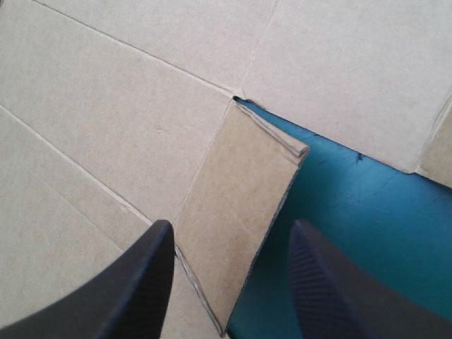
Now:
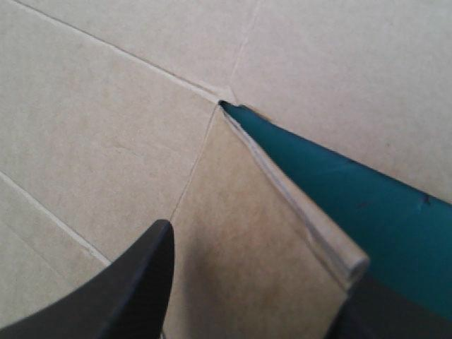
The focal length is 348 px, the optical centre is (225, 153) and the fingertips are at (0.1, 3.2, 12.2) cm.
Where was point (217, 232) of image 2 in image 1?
[227, 172]
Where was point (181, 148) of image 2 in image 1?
[204, 128]
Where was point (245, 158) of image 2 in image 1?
[248, 123]
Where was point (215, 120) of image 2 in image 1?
[229, 109]
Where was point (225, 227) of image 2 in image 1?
[233, 167]
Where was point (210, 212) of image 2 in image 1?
[222, 163]
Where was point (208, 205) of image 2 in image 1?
[221, 159]
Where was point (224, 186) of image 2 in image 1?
[233, 144]
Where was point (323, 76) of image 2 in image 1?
[300, 81]
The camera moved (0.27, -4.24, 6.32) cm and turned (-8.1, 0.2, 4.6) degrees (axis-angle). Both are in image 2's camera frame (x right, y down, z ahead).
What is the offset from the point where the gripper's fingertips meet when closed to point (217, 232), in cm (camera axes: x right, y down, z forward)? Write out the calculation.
In image 1: (227, 172)
Lens distortion: small
With the camera's turn undone = (227, 172) rotated by (8.1, -0.2, -4.6) degrees = (225, 123)
Disparity in y = 123 - 232 = -109 px
Pixels from centre = 123 - 153 = -30 px
Depth = (focal length · move down - pixels from centre · move ahead) / disparity = (348 · (-4.24) - (-30) · 6.32) / (-109) = (-1475.52 - (-189.6)) / (-109) = -1285.92 / (-109) = 11.8 cm
Right of the camera = (x - centre x) · depth / focal length = (217 - 225) · 11.8 / 348 = -0.3 cm
Down from the camera = (y - centre y) · depth / focal length = (232 - 153) · 11.8 / 348 = 2.7 cm
From the fingertips = (right, down, depth) - fingertips = (-0.3, 2.7, 11.8) - (0.1, 3.2, 12.2) = (-0.4, -0.5, -0.4) cm
If I closed now, would that point be between the fingertips? yes
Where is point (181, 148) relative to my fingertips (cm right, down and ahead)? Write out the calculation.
In image 1: (204, 128)
Lens distortion: small
With the camera's turn undone = (204, 128) rotated by (8.1, -0.2, -4.6) degrees = (198, 80)
Disparity in y = 80 - 148 = -68 px
Pixels from centre = 80 - 153 = -73 px
Depth = (focal length · move down - pixels from centre · move ahead) / disparity = (348 · (-4.24) - (-73) · 6.32) / (-68) = (-1475.52 - (-461.36)) / (-68) = -1014.16 / (-68) = 14.9 cm
Right of the camera = (x - centre x) · depth / focal length = (181 - 225) · 14.9 / 348 = -1.9 cm
Down from the camera = (y - centre y) · depth / focal length = (148 - 153) · 14.9 / 348 = -0.2 cm
From the fingertips = (right, down, depth) - fingertips = (-1.9, -0.2, 14.9) - (0.1, 3.2, 12.2) = (-2.0, -3.4, 2.7) cm
If I closed now, would that point be between the fingertips? no
